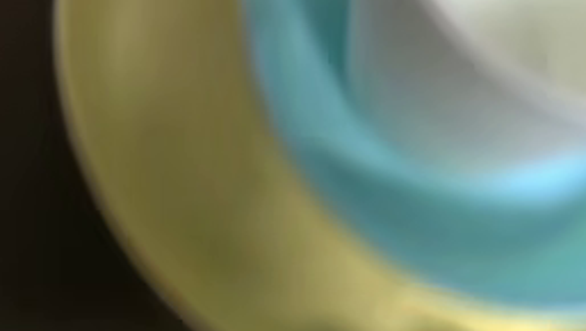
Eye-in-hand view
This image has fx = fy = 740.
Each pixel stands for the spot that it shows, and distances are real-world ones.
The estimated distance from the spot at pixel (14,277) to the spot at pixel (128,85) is 0.051 m.
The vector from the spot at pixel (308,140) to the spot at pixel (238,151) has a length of 0.036 m.
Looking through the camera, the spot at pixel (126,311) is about 0.172 m away.
